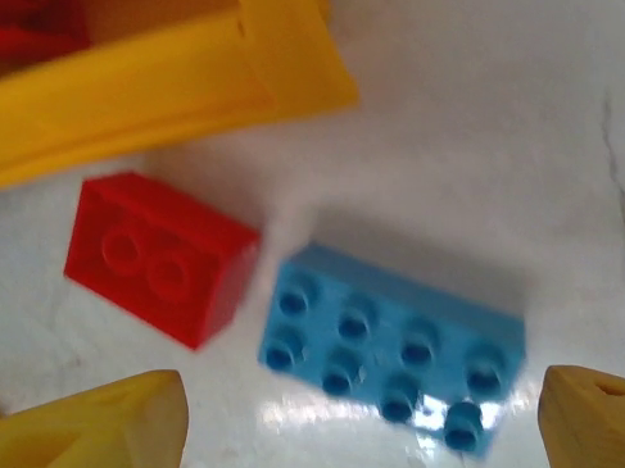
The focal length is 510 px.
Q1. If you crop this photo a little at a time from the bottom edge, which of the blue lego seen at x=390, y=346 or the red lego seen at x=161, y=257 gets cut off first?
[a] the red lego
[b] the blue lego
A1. b

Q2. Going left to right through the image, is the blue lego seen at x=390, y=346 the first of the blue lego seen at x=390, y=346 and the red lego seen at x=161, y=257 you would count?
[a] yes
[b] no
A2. b

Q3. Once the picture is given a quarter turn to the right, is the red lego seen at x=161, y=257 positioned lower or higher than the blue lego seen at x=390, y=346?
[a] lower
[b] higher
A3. b

